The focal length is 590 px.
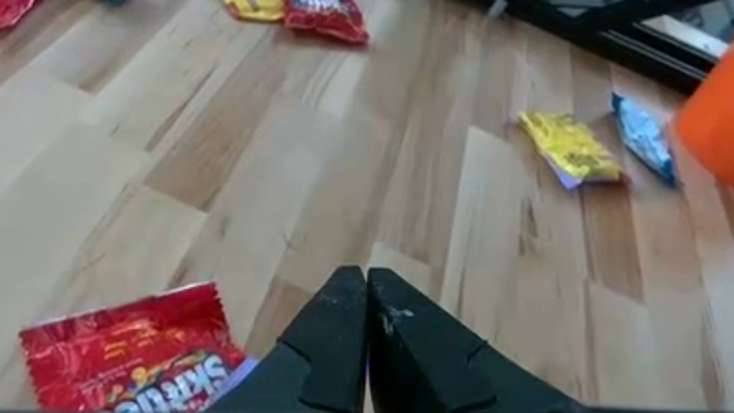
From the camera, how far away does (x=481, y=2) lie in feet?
1.900

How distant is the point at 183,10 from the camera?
1.330ft

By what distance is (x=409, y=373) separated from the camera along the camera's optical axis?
0.244ft

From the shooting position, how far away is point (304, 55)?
0.422 metres

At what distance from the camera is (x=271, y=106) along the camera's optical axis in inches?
14.72

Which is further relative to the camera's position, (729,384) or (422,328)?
(729,384)

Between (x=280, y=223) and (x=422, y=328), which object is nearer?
(x=422, y=328)

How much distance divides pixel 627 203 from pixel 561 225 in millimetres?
77

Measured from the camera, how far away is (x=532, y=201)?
409mm

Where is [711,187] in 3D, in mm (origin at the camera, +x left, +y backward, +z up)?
(-281, -509, 16)

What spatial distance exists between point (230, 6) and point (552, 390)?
412 mm

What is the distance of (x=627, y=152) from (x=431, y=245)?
0.238 m

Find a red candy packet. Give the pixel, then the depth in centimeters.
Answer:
[132,364], 23.2 centimeters

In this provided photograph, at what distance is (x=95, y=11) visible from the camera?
0.369 meters

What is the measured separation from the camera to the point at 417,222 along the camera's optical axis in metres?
0.357

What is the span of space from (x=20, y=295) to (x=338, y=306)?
0.211 metres

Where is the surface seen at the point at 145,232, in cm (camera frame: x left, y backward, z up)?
(10.9, -28.2, -1.3)

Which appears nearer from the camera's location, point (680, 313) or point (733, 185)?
point (680, 313)
